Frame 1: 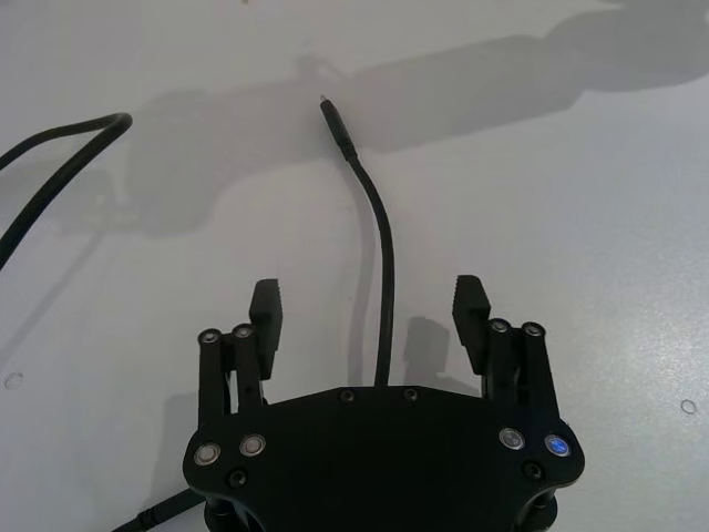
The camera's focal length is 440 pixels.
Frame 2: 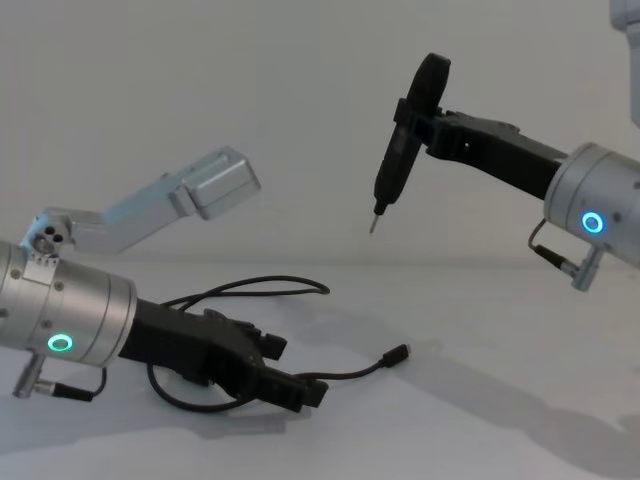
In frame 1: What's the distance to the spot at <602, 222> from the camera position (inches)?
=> approximately 10.3 in
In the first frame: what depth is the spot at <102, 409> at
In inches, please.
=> approximately 8.5 in
